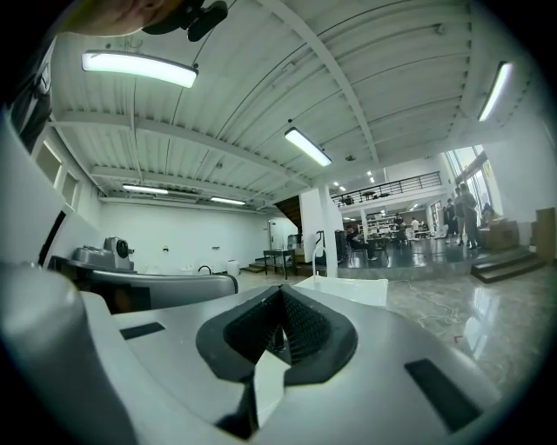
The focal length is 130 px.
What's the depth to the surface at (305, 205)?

422.5 centimeters

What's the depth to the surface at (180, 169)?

250.0 centimeters

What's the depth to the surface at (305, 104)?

137.3 centimeters

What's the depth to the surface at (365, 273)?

267.7 centimeters

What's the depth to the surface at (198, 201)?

417.8 centimeters

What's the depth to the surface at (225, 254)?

491.7 centimeters

